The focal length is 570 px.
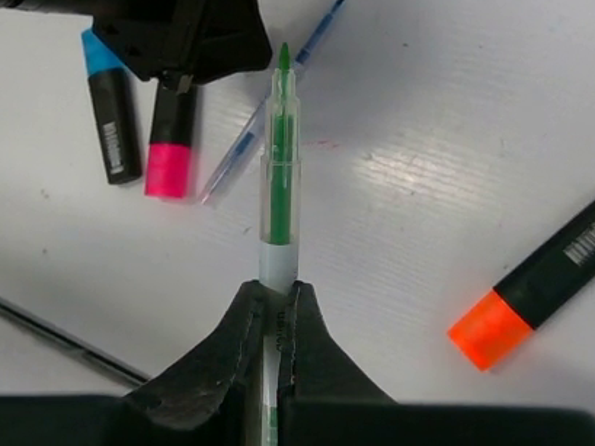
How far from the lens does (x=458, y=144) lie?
11.56 inches

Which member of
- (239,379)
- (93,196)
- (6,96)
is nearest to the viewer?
(239,379)

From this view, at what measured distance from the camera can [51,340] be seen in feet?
1.281

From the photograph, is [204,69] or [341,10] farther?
[341,10]

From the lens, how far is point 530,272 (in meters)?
0.265

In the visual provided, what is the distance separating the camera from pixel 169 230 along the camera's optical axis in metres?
0.360

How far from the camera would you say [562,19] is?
0.909 ft

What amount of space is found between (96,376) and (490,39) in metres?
0.311

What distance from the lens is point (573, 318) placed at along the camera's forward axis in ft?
0.879

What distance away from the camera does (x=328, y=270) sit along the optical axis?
31.8 cm

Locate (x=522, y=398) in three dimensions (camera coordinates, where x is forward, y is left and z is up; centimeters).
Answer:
(27.5, -10.9, -8.6)

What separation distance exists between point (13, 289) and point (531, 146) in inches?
14.03

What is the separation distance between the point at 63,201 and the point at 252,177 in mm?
148

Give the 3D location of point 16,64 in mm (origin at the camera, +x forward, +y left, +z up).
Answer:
(421, 208, 117)

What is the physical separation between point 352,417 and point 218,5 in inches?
10.40

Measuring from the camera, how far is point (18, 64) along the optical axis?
1.378 feet

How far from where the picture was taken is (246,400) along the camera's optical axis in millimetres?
81

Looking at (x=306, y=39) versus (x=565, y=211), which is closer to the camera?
(x=565, y=211)

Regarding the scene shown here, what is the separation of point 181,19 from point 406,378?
205mm

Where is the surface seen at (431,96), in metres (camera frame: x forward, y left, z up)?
(0.301, -0.071, 0.067)

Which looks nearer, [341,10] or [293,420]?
[293,420]

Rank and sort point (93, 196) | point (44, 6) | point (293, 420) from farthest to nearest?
point (93, 196)
point (44, 6)
point (293, 420)

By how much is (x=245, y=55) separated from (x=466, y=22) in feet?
0.385
